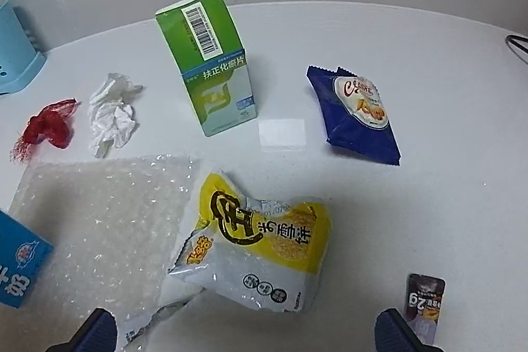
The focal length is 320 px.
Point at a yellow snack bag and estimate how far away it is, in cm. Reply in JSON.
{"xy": [258, 246], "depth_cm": 20.6}
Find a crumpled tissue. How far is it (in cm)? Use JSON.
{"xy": [112, 113], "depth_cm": 27.4}
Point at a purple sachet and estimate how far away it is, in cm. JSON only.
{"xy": [423, 302], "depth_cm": 18.1}
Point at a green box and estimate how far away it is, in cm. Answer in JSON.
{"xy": [212, 62], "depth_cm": 20.0}
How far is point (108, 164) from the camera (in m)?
0.268
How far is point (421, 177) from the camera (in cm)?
22.4
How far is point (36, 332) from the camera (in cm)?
20.8
